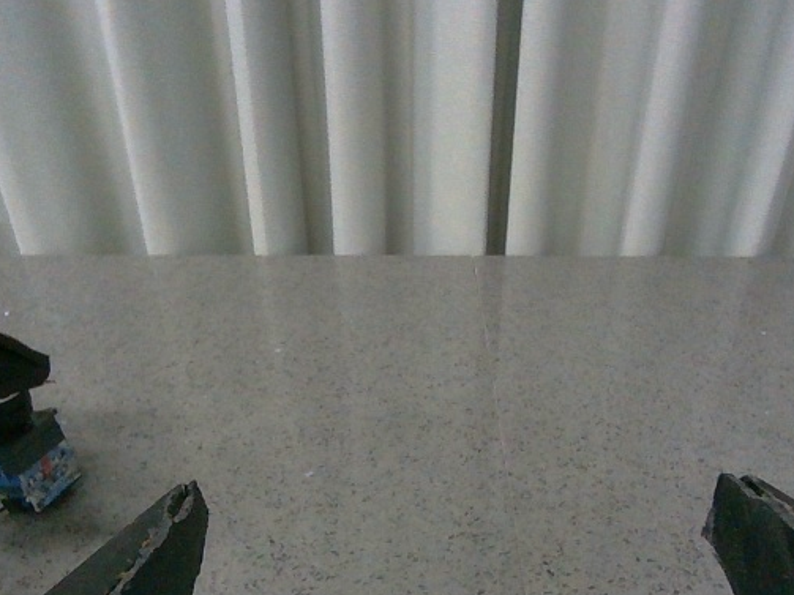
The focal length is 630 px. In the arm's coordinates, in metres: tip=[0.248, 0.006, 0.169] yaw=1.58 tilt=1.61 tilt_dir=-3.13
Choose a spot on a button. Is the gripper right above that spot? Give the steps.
Button: pixel (22, 460)
Where the gripper would land: below the image
Offset right in the image ~ -0.183 m
Offset up in the image ~ 0.156 m
Image right, in the arm's axes = (cos(yaw), sin(yaw)) = (cos(1.58), sin(1.58)) = (-0.009, 1.000)
Image up, in the arm's axes = (-sin(yaw), cos(yaw)) = (-1.000, -0.009)
Move = offset right * image right + offset up * image up = -0.183 * (-0.009, 1.000) + 0.156 * (-1.000, -0.009) = (-0.154, -0.184) m
Goal = tip + move = (0.248, 0.006) + (-0.154, -0.184) = (0.094, -0.178) m
Length of the move = sqrt((-0.154)**2 + (-0.184)**2) = 0.240 m
Lined up (within 0.02 m)? 0.240 >= 0.02, so no
